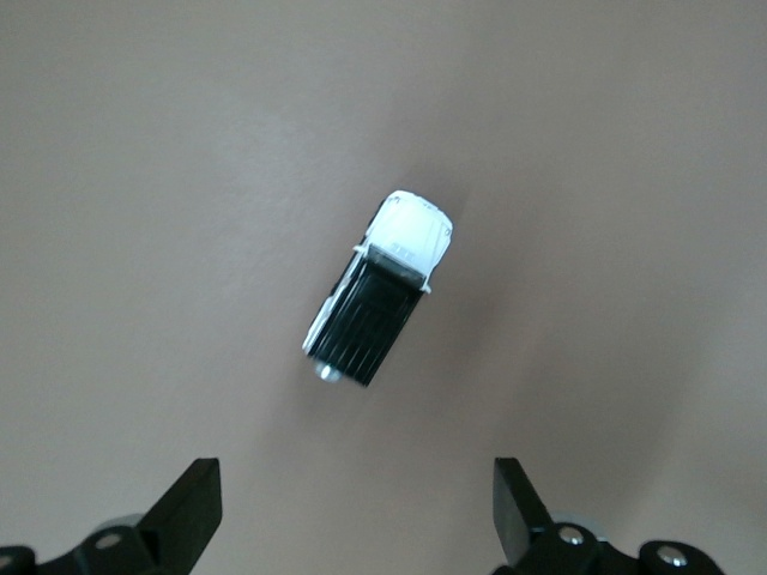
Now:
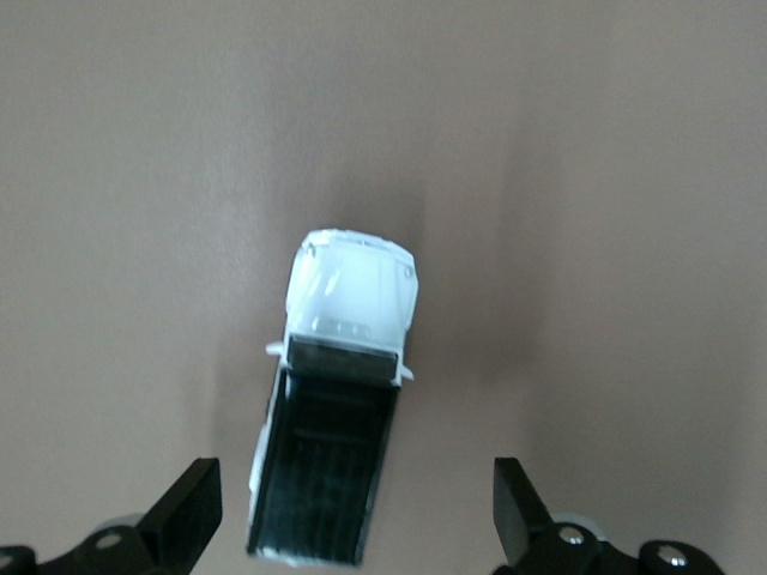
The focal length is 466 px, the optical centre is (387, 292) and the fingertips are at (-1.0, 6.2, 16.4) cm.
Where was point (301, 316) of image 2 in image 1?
[378, 235]
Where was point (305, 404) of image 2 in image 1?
[371, 281]
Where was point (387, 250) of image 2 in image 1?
[439, 215]
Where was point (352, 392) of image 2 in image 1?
[397, 282]
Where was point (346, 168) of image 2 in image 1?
[429, 159]
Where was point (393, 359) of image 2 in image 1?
[423, 279]
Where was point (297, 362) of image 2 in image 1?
[371, 258]
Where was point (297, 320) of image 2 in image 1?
[376, 237]
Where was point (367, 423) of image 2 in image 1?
[400, 305]
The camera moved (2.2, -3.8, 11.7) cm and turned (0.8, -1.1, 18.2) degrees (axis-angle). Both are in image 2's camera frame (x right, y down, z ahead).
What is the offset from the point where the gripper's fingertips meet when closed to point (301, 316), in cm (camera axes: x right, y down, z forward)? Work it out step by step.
Match in image 1: (378, 235)
Lens distortion: small
Without the rotation = (378, 235) rotated by (-0.8, 1.1, -18.2) degrees = (371, 246)
Parallax in x = 371 - 301 = 70 px
Pixels from centre = 371 - 387 = -16 px
Depth = (focal length * move right - pixels from centre * move ahead) / parallax = (466 * 2.2 - (-16) * 11.7) / 70 = (1025.2 - (-187.2)) / 70 = 1212.4 / 70 = 17.3 cm
Right of the camera = (x - centre x) * depth / focal length = (301 - 387) * 17.3 / 466 = -3.2 cm
Down from the camera = (y - centre y) * depth / focal length = (316 - 292) * 17.3 / 466 = 0.9 cm
From the fingertips = (right, down, depth) - fingertips = (-3.2, 0.9, 17.3) - (-1.0, 6.2, 16.4) = (-2.2, -5.3, 0.9) cm
Between the fingers? no
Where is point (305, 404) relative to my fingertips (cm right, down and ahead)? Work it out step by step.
Match in image 1: (371, 281)
Lens distortion: small
Without the rotation = (371, 281) rotated by (-0.8, 1.1, -18.2) degrees = (378, 292)
Parallax in y = 292 - 404 = -112 px
Pixels from centre = 292 - 292 = 0 px
Depth = (focal length * move down - pixels from centre * move ahead) / parallax = (466 * (-3.8) - 0 * 11.7) / (-112) = (-1770.8 - 0) / (-112) = -1770.8 / (-112) = 15.8 cm
Right of the camera = (x - centre x) * depth / focal length = (305 - 387) * 15.8 / 466 = -2.8 cm
Down from the camera = (y - centre y) * depth / focal length = (404 - 292) * 15.8 / 466 = 3.8 cm
From the fingertips = (right, down, depth) - fingertips = (-2.8, 3.8, 15.8) - (-1.0, 6.2, 16.4) = (-1.8, -2.4, -0.6) cm
Between the fingers? no
